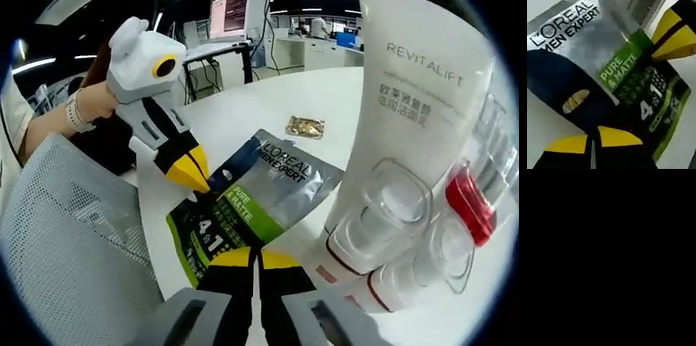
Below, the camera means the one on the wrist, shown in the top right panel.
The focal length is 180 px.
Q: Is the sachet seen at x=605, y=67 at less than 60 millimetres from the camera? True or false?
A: false
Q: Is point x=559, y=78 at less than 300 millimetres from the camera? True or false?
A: true
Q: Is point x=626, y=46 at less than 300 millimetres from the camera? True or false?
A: true
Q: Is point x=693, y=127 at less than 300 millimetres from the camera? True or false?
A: true
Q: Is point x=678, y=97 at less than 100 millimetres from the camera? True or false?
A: false
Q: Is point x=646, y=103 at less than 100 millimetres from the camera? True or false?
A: false
